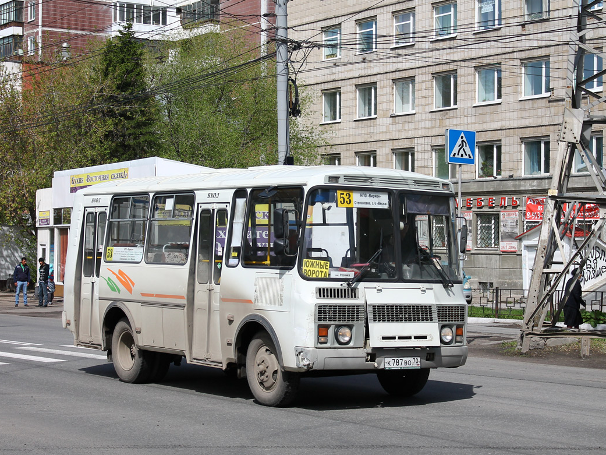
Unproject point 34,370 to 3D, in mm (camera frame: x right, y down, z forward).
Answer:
(-4215, 2240, 13046)

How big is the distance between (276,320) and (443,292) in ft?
6.54

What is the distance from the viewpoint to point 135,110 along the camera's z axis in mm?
41065

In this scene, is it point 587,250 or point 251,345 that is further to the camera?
point 587,250

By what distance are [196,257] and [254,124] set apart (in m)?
27.9

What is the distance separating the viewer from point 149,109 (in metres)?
40.9

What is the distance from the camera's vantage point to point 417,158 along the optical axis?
39.0 metres

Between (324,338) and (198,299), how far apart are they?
2.30 metres

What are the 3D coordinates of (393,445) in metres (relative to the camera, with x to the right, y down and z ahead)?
(0.81, 1.94, 7.41)

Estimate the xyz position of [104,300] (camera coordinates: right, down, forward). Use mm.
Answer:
(-2947, 1080, 12340)

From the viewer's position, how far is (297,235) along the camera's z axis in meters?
9.14

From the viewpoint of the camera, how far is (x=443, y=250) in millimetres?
9968

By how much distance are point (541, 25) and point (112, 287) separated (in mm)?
27251

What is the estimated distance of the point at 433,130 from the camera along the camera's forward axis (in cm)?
3837

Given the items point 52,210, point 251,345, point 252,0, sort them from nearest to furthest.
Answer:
point 251,345
point 52,210
point 252,0

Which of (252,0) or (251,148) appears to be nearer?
(251,148)

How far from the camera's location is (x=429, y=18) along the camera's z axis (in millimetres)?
38288

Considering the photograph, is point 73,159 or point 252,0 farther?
point 252,0

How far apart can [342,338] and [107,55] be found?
35598 millimetres

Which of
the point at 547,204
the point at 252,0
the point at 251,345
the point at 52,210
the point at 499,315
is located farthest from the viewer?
the point at 252,0

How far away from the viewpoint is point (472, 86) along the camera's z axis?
3683cm

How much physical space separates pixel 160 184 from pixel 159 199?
0.22 metres

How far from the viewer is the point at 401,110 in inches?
1568
